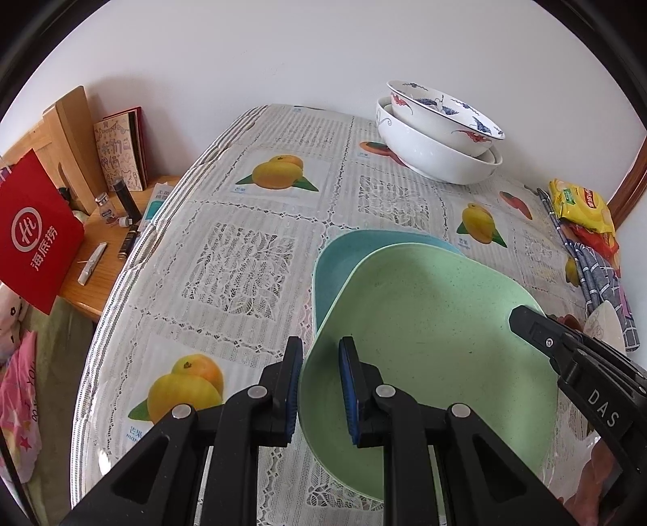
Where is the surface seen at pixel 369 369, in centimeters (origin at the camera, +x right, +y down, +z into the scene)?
(2.0, 3.6, 9.6)

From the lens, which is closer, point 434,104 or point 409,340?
point 409,340

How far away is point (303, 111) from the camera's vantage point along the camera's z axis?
0.353 metres

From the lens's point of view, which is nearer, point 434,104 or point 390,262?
point 390,262

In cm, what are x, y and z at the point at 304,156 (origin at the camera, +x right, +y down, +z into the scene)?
(-1.8, -15.2, 27.6)

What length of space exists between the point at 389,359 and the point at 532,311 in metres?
0.099

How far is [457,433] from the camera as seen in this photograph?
56mm

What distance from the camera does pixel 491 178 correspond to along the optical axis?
341 millimetres

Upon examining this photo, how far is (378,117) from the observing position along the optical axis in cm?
26.3

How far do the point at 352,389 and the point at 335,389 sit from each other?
4.2 centimetres

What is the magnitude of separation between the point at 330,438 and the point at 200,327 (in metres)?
0.116

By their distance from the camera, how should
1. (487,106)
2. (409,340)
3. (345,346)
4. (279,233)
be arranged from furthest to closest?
(487,106) → (279,233) → (409,340) → (345,346)

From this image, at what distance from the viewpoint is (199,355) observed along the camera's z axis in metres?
0.152

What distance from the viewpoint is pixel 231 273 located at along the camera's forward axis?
0.611ft

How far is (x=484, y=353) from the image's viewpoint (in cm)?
13.4

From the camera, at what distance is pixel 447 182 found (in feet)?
0.906

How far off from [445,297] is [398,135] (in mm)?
204
